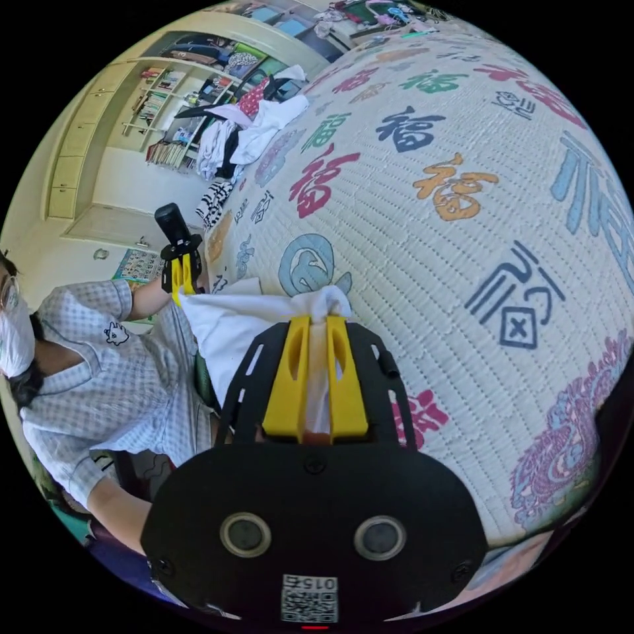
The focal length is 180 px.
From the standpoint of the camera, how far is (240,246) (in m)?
0.302

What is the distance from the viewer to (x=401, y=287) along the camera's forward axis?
11.0 centimetres

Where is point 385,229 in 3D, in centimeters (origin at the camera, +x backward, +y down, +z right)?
(-11.9, -6.7, 5.0)

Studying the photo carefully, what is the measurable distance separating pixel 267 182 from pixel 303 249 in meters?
0.218

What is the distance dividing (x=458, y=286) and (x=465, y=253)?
0.021 m

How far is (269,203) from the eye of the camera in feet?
0.808

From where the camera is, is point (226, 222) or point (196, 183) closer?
point (226, 222)

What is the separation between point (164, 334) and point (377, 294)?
555mm

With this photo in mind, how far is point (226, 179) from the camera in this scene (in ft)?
1.421

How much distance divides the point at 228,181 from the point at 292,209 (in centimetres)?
45.5

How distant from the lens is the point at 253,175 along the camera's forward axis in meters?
0.336

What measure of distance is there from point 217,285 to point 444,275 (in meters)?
0.410

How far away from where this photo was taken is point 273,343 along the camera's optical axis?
0.310ft

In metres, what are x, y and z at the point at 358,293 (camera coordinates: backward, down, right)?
(-0.132, -0.021, 0.031)

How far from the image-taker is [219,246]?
41.4cm

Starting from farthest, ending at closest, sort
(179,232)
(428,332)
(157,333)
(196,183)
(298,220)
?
1. (196,183)
2. (157,333)
3. (179,232)
4. (298,220)
5. (428,332)

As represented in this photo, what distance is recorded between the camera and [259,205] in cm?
27.5

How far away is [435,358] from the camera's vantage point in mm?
92

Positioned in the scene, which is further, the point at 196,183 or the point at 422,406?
the point at 196,183

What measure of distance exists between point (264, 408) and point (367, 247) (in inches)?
4.88

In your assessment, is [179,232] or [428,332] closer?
[428,332]

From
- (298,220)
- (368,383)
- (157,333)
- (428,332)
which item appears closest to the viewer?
(368,383)

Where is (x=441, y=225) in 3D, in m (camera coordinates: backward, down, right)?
(-0.091, -0.061, 0.079)
